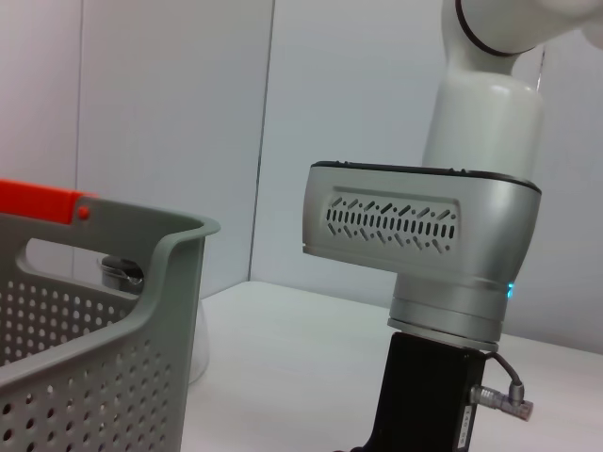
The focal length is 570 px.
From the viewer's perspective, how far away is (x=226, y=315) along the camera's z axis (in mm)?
757

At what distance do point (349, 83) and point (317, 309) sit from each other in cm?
33.7

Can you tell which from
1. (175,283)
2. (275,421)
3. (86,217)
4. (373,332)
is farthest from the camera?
(373,332)

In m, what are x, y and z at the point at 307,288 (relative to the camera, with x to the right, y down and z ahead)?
(0.020, 0.094, 0.913)

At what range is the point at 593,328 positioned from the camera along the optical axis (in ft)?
2.577

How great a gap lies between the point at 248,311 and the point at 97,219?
41.6cm

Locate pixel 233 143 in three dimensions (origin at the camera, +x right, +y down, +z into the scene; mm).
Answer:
(-89, -124, 827)

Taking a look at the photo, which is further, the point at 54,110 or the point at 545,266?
the point at 545,266

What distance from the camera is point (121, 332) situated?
25.2cm

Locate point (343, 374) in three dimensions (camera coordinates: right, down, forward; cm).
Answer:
(5.1, 15.4, 61.1)

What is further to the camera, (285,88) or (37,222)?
(285,88)

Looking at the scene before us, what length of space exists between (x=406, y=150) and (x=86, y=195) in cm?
54.4

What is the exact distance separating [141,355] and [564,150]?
0.673 m

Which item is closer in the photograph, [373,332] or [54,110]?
[54,110]

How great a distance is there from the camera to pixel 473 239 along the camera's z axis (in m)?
0.284

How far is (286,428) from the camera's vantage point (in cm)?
49.0

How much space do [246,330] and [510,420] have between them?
1.036 ft

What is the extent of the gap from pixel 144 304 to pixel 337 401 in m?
0.325

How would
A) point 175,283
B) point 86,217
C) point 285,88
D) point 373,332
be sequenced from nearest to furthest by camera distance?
point 175,283
point 86,217
point 373,332
point 285,88

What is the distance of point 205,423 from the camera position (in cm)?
48.5

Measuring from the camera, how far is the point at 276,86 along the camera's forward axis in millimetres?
889

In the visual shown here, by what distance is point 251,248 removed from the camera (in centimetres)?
93.4

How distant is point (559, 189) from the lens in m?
0.778
